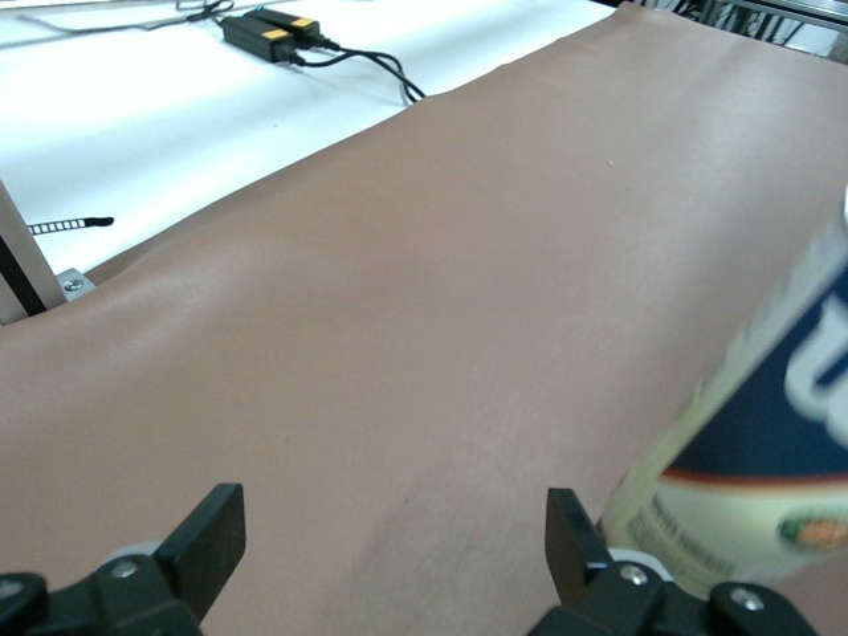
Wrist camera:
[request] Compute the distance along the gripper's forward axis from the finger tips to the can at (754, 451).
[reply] around 1.7cm
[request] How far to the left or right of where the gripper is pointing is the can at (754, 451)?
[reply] right 12.5cm
